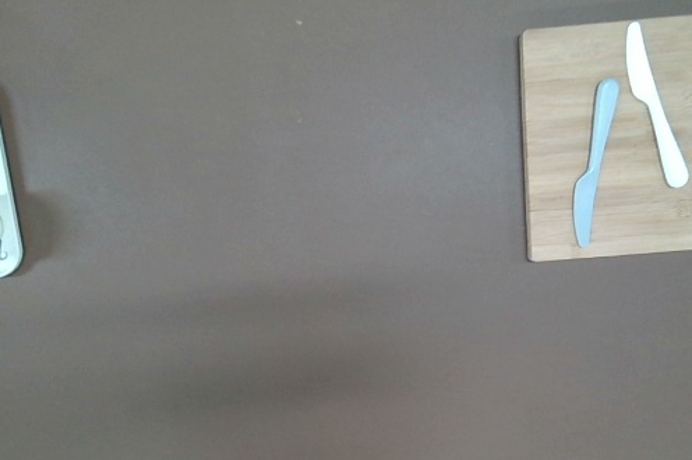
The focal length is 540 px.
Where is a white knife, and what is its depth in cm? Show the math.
Position in the image: (641, 80)
Edge pixels: (627, 31), (679, 187)
Size in pixels = sqrt((679 - 627)^2 + (187 - 31)^2) = 164 px
True size: about 17.1 cm
Distance from the camera = focal length * true size / size in pixels = 540 * 17.1 / 164 = 56.3 cm
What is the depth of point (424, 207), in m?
0.595
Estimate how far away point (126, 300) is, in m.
0.616
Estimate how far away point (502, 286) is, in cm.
61.0
